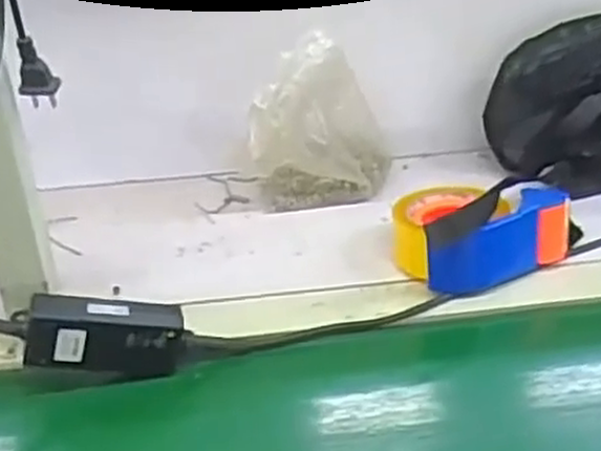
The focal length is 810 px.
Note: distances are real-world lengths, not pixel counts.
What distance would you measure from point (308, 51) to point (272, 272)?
0.708 ft

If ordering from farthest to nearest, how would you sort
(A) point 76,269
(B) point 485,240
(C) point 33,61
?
(A) point 76,269
(B) point 485,240
(C) point 33,61

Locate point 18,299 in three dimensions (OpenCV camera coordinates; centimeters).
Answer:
(-22.2, 5.8, 64.2)

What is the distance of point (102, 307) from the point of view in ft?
2.044

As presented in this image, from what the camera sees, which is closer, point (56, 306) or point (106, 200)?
point (56, 306)

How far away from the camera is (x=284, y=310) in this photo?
709mm

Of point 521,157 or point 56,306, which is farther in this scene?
point 521,157

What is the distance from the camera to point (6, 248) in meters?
0.616

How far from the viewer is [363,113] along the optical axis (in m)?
0.852

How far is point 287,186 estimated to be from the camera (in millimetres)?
872

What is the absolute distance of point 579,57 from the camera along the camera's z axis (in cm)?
85.9

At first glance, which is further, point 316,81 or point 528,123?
point 528,123

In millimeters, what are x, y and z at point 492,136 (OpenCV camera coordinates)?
(210, -97, 887)

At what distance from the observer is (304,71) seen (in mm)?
786

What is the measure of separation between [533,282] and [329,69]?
28.1 centimetres

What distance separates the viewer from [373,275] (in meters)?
0.762

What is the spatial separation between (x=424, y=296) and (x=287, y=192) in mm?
207

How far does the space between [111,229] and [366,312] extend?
11.83 inches

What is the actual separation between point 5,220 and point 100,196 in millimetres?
313

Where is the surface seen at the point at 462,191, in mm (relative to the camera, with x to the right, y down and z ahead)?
(153, -32, 768)

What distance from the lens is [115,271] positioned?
769mm

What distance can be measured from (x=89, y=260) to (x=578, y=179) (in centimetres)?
52.9

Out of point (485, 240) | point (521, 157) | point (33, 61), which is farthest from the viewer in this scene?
point (521, 157)
